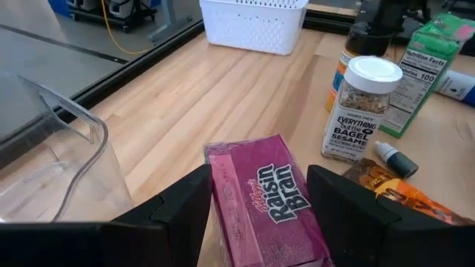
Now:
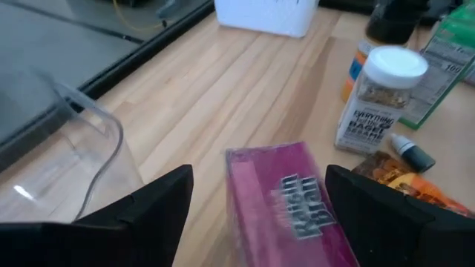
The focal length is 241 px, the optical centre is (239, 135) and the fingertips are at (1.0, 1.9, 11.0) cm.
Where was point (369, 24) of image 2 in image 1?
[348, 39]
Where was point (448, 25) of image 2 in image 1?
[418, 38]
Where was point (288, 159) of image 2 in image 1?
[264, 151]
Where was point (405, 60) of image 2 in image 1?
[381, 67]
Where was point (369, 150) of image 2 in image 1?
[355, 157]
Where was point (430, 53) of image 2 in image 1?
[405, 63]
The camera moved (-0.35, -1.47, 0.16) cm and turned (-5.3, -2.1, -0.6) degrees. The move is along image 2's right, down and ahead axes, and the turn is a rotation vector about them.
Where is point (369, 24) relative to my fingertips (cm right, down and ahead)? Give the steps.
Match in image 1: (348, 39)
Lens distortion: small, but there's too little parallax to triangulate reliably
Estimated depth ≈ 24.7 cm
Right of the camera ≈ 13.5 cm
Down from the camera ≈ -11.6 cm
Offset = (right, down, depth) − fingertips = (13.5, -11.6, 24.7) − (1.0, 1.9, 11.0) = (12.5, -13.5, 13.7) cm
Between the fingers? no
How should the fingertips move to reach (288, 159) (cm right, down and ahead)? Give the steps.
Match in image 1: (264, 151)
Lens distortion: small
Without the rotation = (264, 151) rotated by (5.3, 2.1, 0.6) degrees = (273, 129)
Parallax in y = 129 − 159 = -30 px
Pixels from centre = 129 − 135 = -6 px
Depth = (focal length × move down − pixels from centre × move ahead) / parallax = (241 × (-1.47) − (-6) × 0.16) / (-30) = (-354.27 − (-0.96)) / (-30) = -353.31 / (-30) = 11.8 cm
Right of the camera = (x − centre x) × depth / focal length = (288 − 239) × 11.8 / 241 = 2.4 cm
Down from the camera = (y − centre y) × depth / focal length = (159 − 135) × 11.8 / 241 = 1.2 cm
Offset = (right, down, depth) − fingertips = (2.4, 1.2, 11.8) − (1.0, 1.9, 11.0) = (1.4, -0.7, 0.8) cm
Between the fingers? maybe
